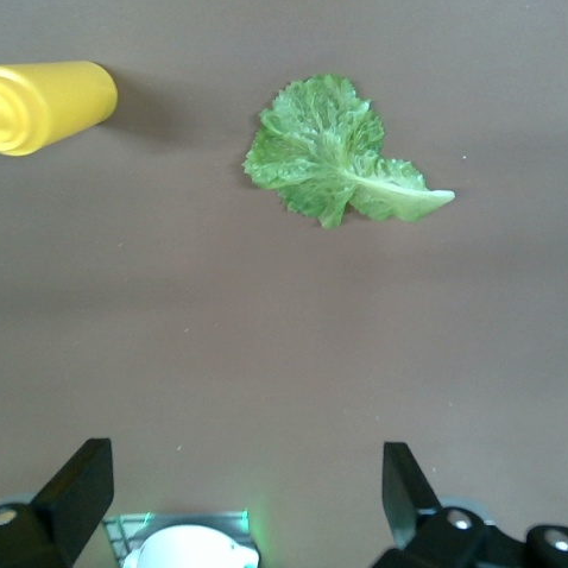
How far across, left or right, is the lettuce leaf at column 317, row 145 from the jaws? Right: 4.3cm
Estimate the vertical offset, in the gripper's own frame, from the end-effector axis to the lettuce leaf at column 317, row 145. Up: 14.9cm
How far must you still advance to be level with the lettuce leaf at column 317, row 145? Around 23.6cm
